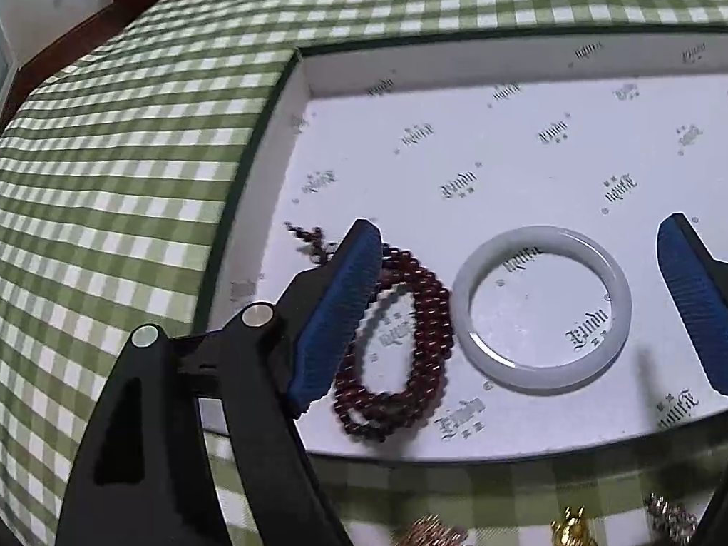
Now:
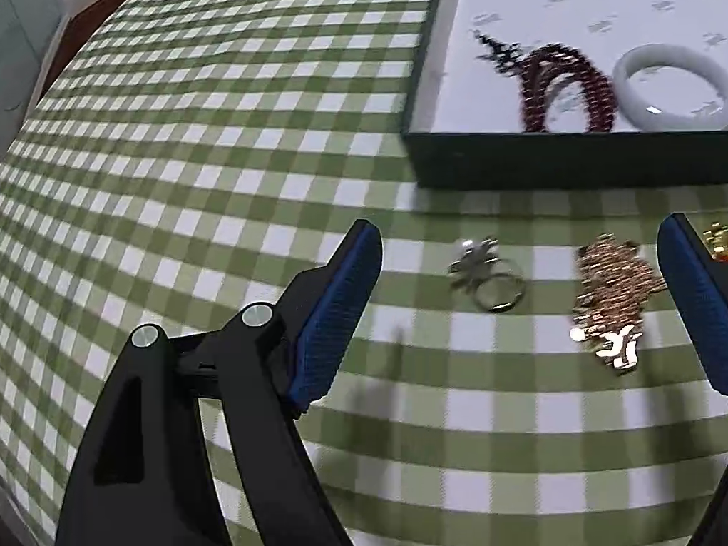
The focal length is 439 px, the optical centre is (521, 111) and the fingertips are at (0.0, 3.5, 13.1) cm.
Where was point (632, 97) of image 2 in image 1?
[474, 335]
